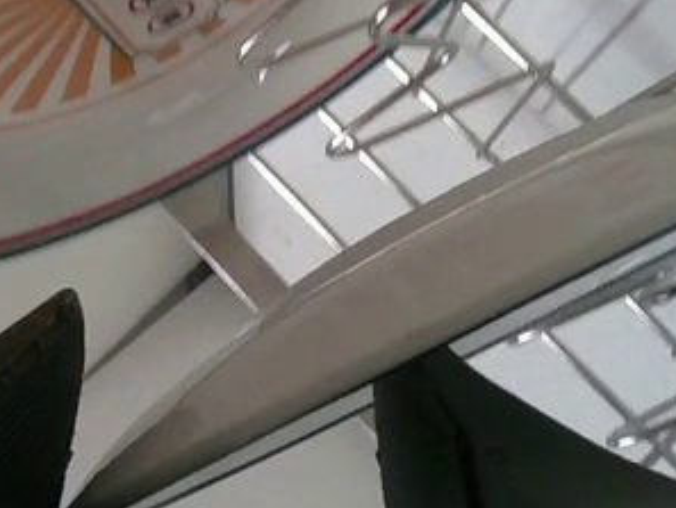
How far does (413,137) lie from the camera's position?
0.388 m

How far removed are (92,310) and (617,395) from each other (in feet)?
1.808

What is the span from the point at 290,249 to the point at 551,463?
0.649 metres

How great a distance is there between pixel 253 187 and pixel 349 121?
24.4cm

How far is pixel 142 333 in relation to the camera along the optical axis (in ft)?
3.338

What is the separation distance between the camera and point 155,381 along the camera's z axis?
1004mm

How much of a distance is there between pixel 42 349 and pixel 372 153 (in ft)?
1.087

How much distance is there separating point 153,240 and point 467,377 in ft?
2.450

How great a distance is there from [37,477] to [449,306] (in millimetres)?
59

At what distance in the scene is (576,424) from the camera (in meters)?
0.499

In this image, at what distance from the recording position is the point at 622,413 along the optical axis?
17.35 inches

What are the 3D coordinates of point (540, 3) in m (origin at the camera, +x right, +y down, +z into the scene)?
(0.057, -0.071, 0.255)

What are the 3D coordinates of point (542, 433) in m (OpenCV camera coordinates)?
(0.020, 0.018, 0.092)

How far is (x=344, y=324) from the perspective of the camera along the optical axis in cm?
11.1

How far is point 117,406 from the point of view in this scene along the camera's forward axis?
0.995 meters

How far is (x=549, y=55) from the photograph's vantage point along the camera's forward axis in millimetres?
271

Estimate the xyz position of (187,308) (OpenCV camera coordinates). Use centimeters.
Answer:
(-17.6, 6.3, 103.3)

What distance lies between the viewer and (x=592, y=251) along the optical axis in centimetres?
10.6
